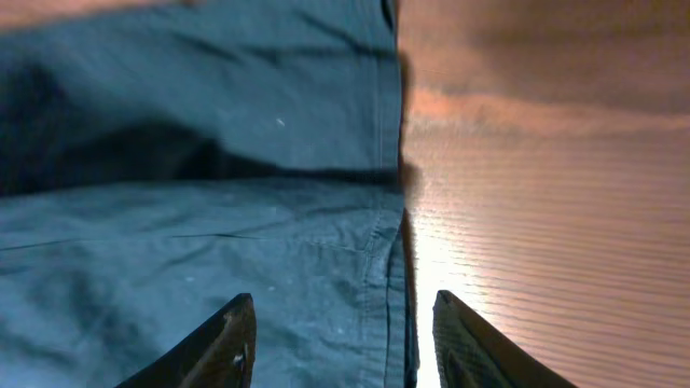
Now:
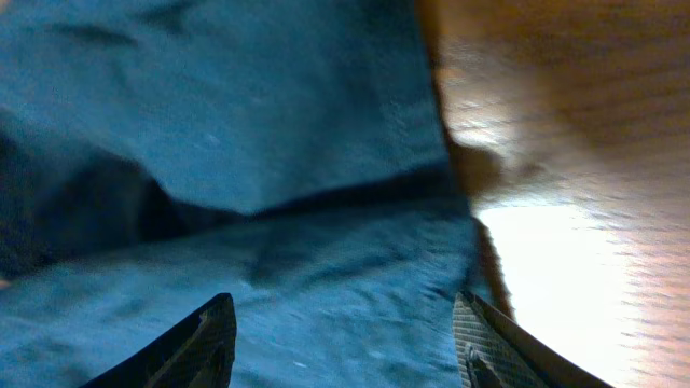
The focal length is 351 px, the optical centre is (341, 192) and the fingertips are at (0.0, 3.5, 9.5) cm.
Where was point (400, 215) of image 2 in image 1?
[369, 187]
